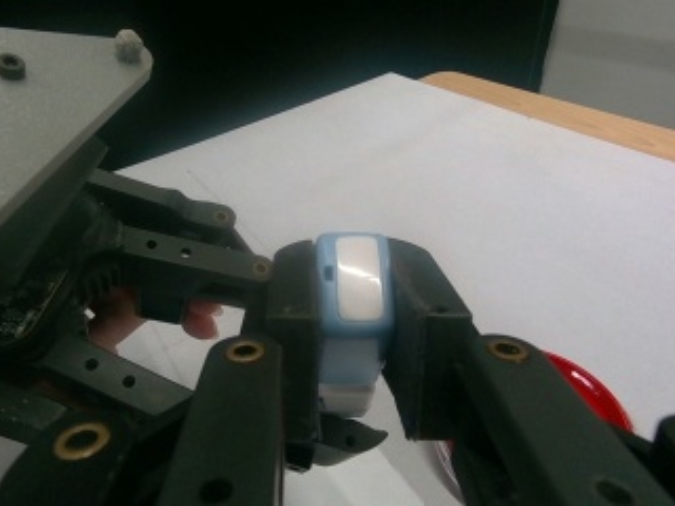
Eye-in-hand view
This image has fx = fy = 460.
Give the depth of point (566, 93) relative to the camera. Answer in cm. Number only. Answer: 159.2
Who is nearer to the camera, point (330, 289) or point (536, 66)? Answer: point (330, 289)
how far is it point (536, 66) to point (566, 93)
Answer in cm. Number only. Answer: 14.5
Depth of point (507, 68) from the viewer? Answer in cm. Number only. Answer: 116.9
